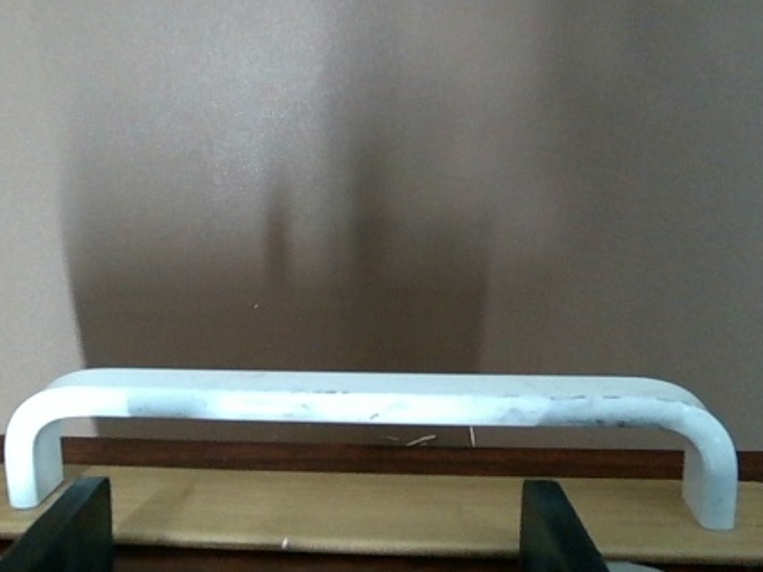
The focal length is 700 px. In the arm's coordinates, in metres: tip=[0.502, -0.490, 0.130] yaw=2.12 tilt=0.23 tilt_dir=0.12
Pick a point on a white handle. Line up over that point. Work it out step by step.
White handle: pixel (358, 397)
Where the gripper would land: (318, 497)
Gap right in the image ~ 0.011 m
Gap up in the image ~ 0.027 m
Image right, in the arm's axes = (cos(yaw), sin(yaw)) = (cos(2.12), sin(2.12)) = (-0.522, 0.853)
Image up, in the arm's axes = (-sin(yaw), cos(yaw)) = (-0.853, -0.522)
Move = gap right * image right + gap up * image up = 0.011 * (-0.522, 0.853) + 0.027 * (-0.853, -0.522) = (-0.029, -0.005) m
New position = tip + move = (0.502, -0.490) + (-0.029, -0.005) = (0.473, -0.495) m
Length of the move = sqrt((-0.029)**2 + (-0.005)**2) = 0.029 m
Lined up before the move (within 0.02 m)? 0.029 >= 0.02, so no
